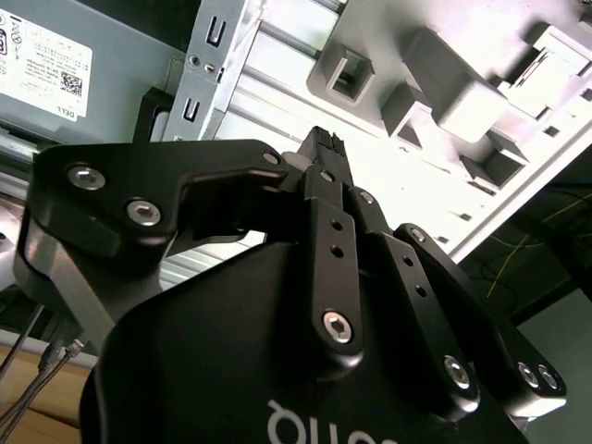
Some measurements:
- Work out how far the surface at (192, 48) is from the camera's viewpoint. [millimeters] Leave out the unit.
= 155
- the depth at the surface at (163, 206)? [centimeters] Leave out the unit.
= 7.9
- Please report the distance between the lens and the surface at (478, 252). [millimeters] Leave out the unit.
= 1554
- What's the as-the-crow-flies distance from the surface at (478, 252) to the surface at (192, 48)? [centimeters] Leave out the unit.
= 163.9
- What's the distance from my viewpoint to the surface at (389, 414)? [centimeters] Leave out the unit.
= 6.9
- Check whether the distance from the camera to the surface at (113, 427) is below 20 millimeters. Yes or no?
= No
